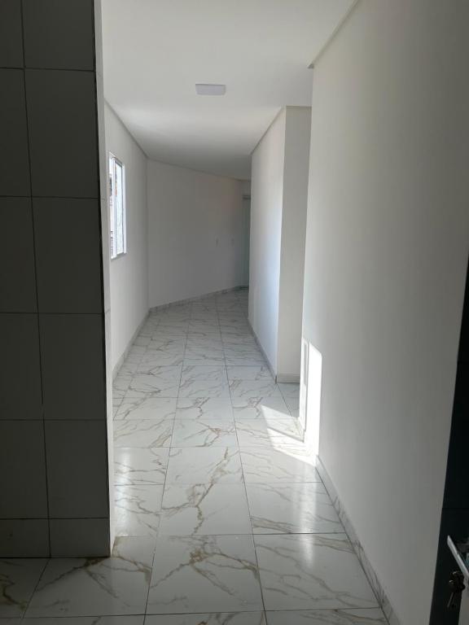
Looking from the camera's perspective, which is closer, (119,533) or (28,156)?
(28,156)

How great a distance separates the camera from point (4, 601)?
196cm

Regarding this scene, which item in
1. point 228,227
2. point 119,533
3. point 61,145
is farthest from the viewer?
point 228,227

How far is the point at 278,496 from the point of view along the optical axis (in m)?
2.78

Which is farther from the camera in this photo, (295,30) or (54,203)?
(295,30)

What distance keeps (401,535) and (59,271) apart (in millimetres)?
1606

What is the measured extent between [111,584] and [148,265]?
626 centimetres

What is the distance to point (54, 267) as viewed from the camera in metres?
2.04

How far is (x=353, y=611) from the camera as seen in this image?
1.95 m

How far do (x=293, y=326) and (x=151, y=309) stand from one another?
394cm

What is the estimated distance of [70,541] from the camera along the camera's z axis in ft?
7.30

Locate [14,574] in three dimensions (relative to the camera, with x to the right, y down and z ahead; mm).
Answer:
(-910, 1082, 2115)

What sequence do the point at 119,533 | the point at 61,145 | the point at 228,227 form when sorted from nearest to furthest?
1. the point at 61,145
2. the point at 119,533
3. the point at 228,227

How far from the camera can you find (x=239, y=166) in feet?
28.2

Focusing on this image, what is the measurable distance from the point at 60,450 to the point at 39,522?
34 cm

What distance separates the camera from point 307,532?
2455 mm

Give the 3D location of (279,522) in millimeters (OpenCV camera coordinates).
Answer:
(223, 1039, 2525)

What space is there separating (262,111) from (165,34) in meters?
1.85

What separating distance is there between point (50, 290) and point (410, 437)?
57.3 inches

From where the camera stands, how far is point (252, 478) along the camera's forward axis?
2.96 m

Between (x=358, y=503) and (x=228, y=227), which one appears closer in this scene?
(x=358, y=503)

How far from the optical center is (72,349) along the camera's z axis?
2092 millimetres

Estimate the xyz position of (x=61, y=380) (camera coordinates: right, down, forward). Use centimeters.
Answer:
(-71, 28, 211)
